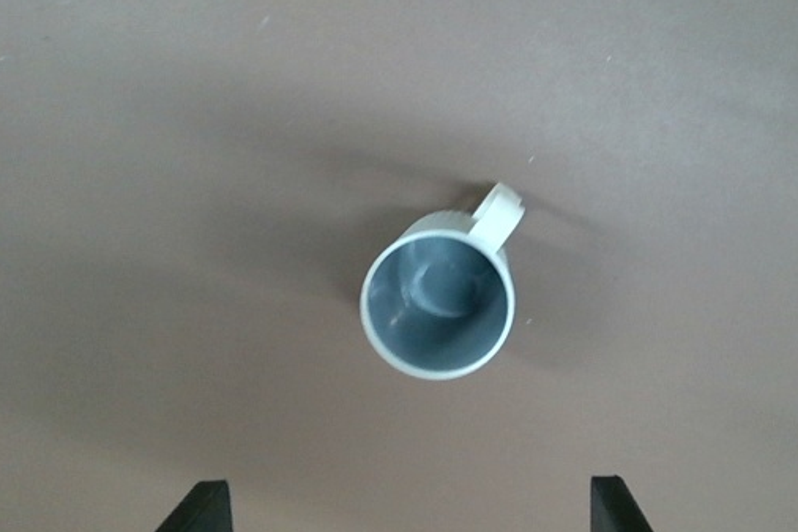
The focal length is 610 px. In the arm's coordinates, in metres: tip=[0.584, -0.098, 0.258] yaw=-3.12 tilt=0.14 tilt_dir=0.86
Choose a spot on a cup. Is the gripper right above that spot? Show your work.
Cup: at (437, 292)
Spot straight below the gripper: (470, 267)
Error right in the picture ~ -0.022 m
Error up in the picture ~ -0.019 m
Picture right, in the arm's axes = (cos(yaw), sin(yaw)) = (cos(-3.12), sin(-3.12)) = (-1.000, -0.022)
Picture up, in the arm's axes = (-sin(yaw), cos(yaw)) = (0.022, -1.000)
Move = error right * picture right + error up * picture up = -0.022 * (-1.000, -0.022) + (-0.019) * (0.022, -1.000) = (0.022, 0.019) m
New position = tip + move = (0.584, -0.098) + (0.022, 0.019) = (0.606, -0.079) m
Distance to move = sqrt(0.022**2 + 0.019**2) = 0.029 m
Lined up (within 0.02 m)? 0.029 >= 0.02, so no
